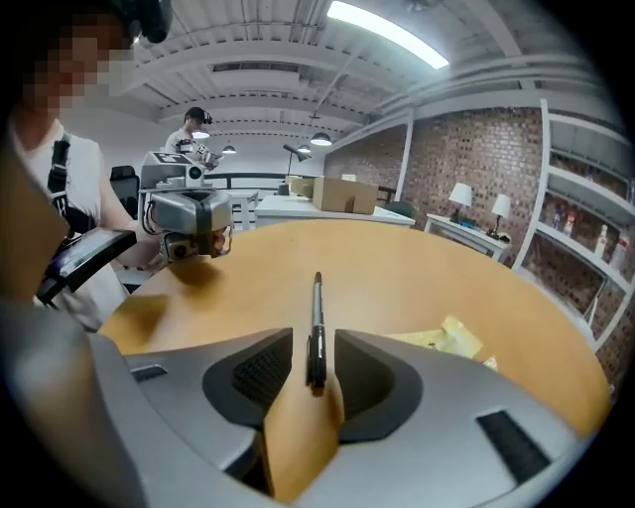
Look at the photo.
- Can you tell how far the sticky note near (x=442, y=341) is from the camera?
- Roughly 0.103 m.
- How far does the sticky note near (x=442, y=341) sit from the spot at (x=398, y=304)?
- Roughly 0.070 m.
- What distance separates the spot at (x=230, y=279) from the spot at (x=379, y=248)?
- Roughly 0.299 m.
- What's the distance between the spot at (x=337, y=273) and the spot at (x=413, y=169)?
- Roughly 2.929 m.
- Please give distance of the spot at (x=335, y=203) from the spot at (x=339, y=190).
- Roughly 0.053 m.
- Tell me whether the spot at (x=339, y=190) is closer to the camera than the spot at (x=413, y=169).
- Yes.
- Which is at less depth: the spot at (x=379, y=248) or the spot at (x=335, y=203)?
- The spot at (x=379, y=248).
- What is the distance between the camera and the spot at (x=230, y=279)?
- Roughly 0.183 m.
